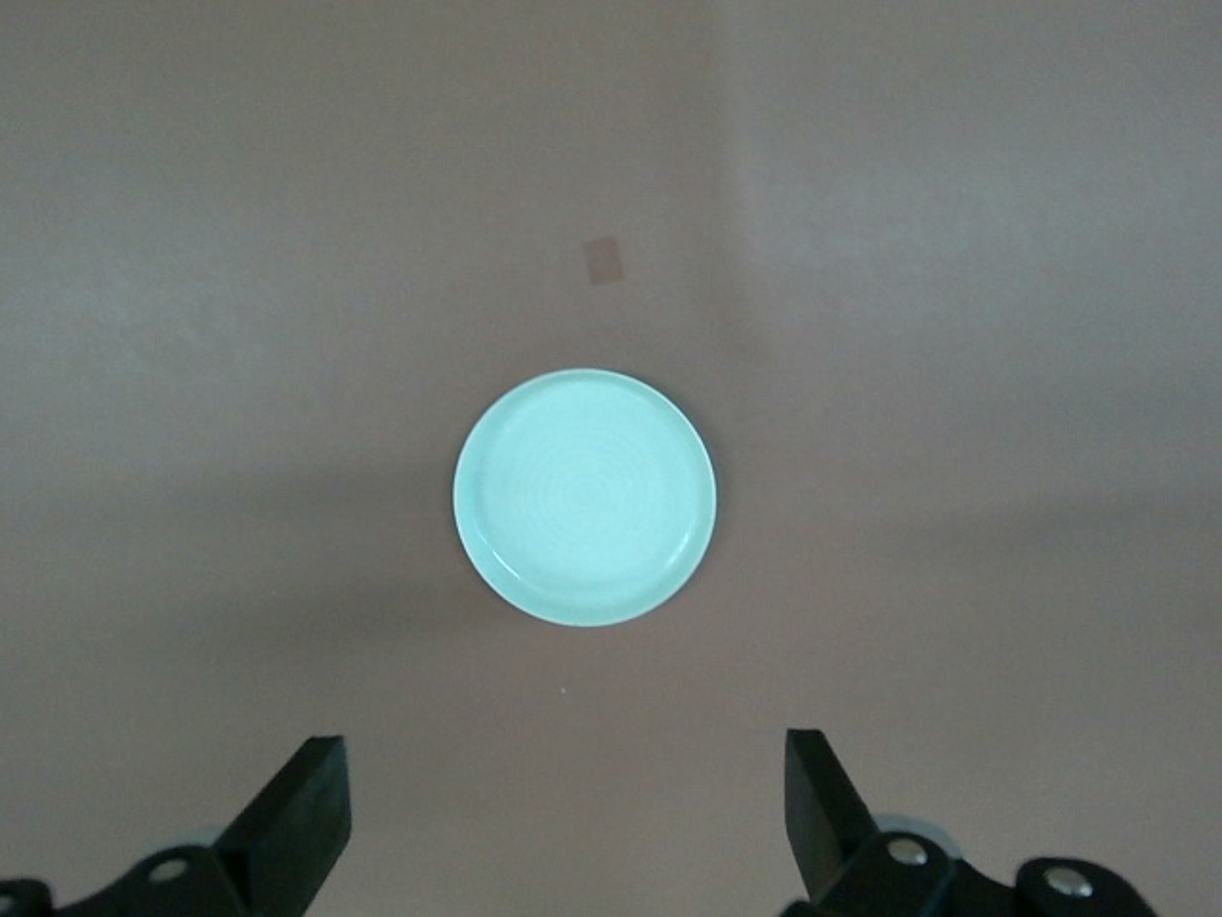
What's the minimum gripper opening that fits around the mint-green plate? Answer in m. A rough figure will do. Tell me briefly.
The width of the mint-green plate is 0.19 metres.
